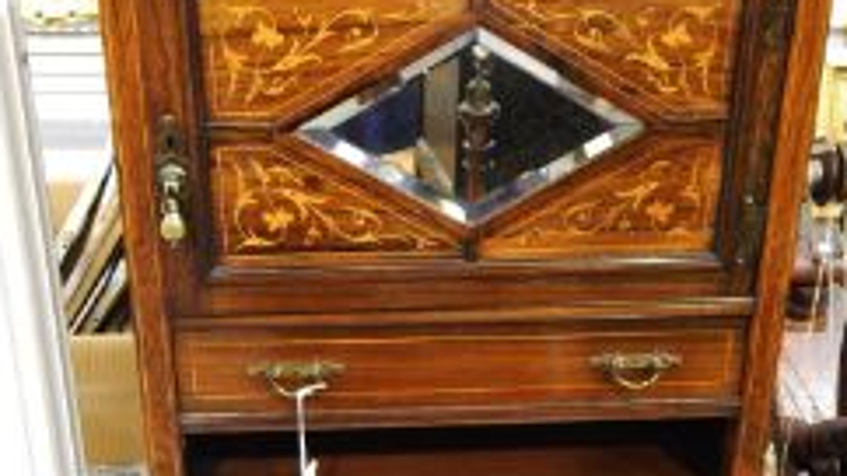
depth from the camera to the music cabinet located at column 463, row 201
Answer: 1.128 m
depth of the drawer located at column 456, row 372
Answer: 1.178 m
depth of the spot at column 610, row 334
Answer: 1.175 m
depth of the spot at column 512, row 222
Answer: 1.135 m
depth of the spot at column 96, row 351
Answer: 1.802 m
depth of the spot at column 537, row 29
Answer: 1.069 m
